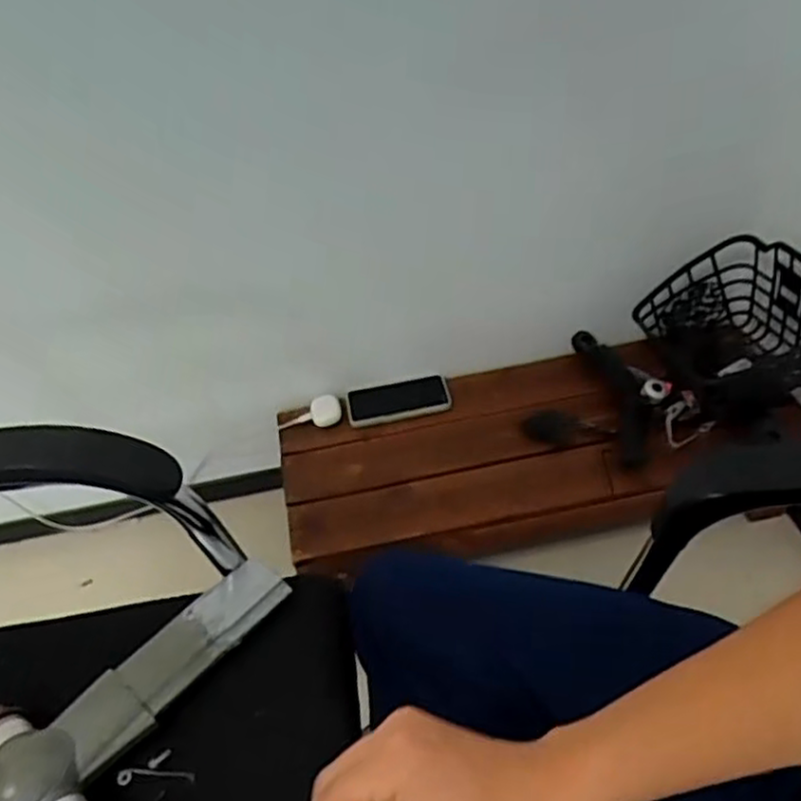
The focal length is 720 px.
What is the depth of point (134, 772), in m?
0.534
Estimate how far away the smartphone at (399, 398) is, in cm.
117.1
